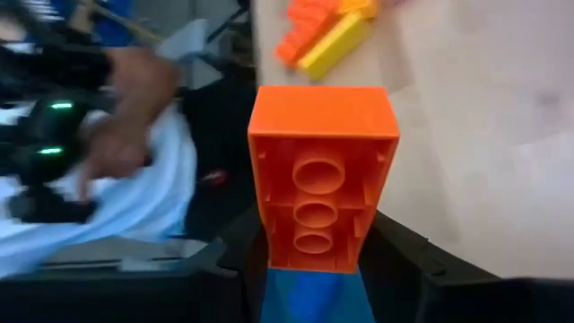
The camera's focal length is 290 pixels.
The spot at <522, 93> appears at a camera distance of 0.194 m.
The spot at <237, 224> appears at a camera distance of 0.082 m.
The spot at <350, 171> appears at a camera distance of 0.074 m.
The spot at <261, 54> appears at a camera distance of 0.403 m.
